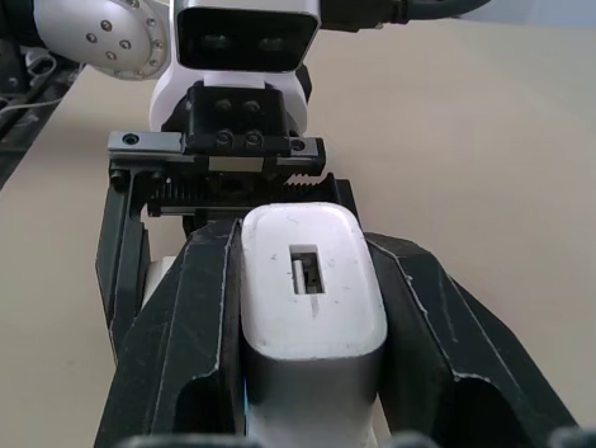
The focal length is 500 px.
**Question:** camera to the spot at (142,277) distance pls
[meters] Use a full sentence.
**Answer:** Looking through the camera, the spot at (142,277) is about 0.146 meters away.

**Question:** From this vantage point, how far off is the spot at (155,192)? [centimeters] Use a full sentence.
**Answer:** Relative to the camera, the spot at (155,192) sits at a depth of 16.6 centimeters.

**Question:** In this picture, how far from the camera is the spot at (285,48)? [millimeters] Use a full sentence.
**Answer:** The camera is separated from the spot at (285,48) by 159 millimeters.

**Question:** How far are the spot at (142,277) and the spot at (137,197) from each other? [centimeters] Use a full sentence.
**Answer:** In the real scene, the spot at (142,277) and the spot at (137,197) are separated by 2.8 centimeters, point to point.

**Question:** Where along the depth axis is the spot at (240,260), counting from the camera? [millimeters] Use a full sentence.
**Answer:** From where the picture was taken, the spot at (240,260) is about 83 millimeters away.

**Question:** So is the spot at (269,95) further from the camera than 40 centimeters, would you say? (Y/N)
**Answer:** N

